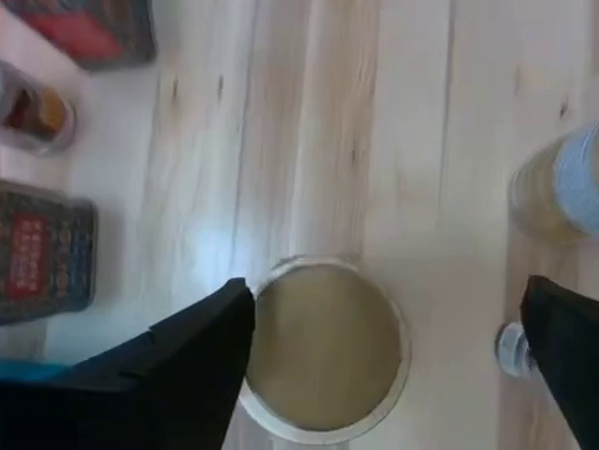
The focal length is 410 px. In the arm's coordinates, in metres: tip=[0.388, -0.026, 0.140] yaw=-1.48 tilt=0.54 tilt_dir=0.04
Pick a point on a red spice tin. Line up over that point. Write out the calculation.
Red spice tin: at (20, 229)
Spot straight below the gripper: (375, 301)
Gap right in the image: about -0.153 m
Gap up in the image: about 0.030 m
Image right, in the arm's axes = (cos(yaw), sin(yaw)) = (cos(-1.48), sin(-1.48)) = (0.091, -0.996)
Image up, in the arm's axes = (-sin(yaw), cos(yaw)) = (0.996, 0.091)
Move = gap right * image right + gap up * image up = -0.153 * (0.091, -0.996) + 0.030 * (0.996, 0.091) = (0.016, 0.155) m
Target = tip + move = (0.388, -0.026) + (0.016, 0.155) = (0.404, 0.129) m
Distance to move = sqrt(0.016^2 + 0.155^2) = 0.156 m
Already lined up (within 0.02 m)? 0.156 >= 0.02, so no
